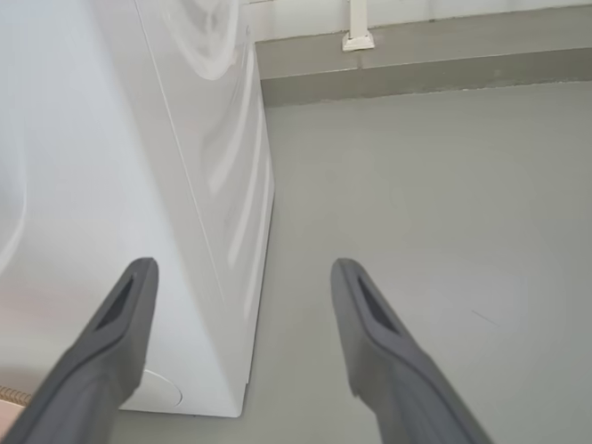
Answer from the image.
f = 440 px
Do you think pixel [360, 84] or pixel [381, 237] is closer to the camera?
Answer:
Pixel [381, 237] is in front.
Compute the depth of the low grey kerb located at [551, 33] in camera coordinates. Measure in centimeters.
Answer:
It's roughly 105.4 cm from the lens.
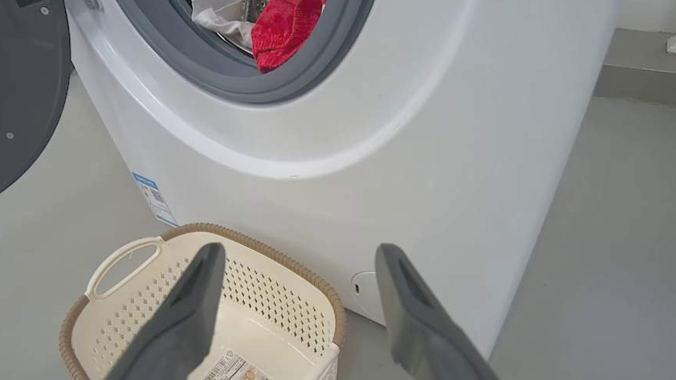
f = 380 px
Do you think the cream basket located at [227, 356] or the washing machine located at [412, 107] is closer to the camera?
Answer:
The washing machine is in front.
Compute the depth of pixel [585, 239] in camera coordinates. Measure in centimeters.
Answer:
It's roughly 61.7 cm from the lens.
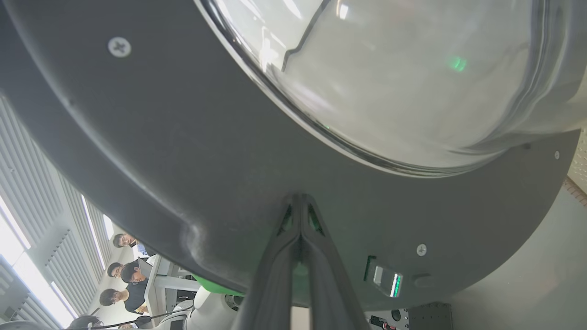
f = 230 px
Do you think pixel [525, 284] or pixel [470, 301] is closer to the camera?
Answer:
Pixel [525, 284] is in front.
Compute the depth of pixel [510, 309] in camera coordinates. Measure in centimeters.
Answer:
It's roughly 40.1 cm from the lens.
